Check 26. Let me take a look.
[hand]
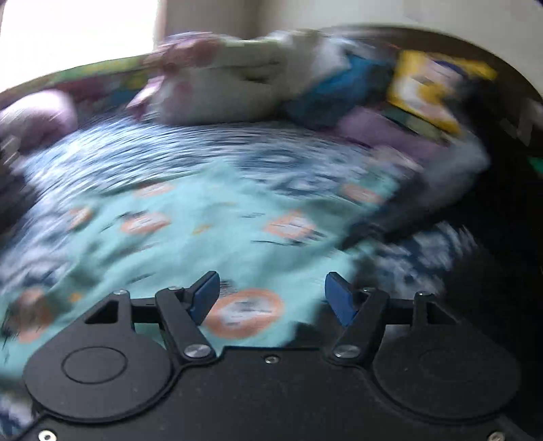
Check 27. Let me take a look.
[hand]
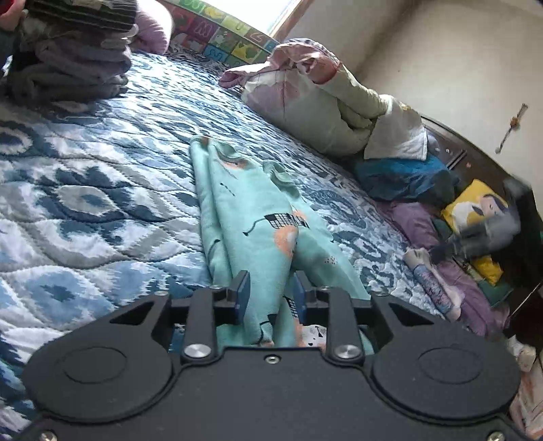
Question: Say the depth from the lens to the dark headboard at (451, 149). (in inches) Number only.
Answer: 41.9

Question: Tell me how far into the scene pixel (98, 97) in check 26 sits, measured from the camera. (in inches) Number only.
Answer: 48.6

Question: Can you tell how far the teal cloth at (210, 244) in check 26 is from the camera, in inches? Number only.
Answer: 11.0

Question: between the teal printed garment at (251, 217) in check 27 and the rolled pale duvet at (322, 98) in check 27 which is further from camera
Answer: rolled pale duvet

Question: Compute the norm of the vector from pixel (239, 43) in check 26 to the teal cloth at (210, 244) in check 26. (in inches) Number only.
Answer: 32.8

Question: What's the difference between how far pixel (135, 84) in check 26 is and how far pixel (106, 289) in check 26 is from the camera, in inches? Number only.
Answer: 45.4

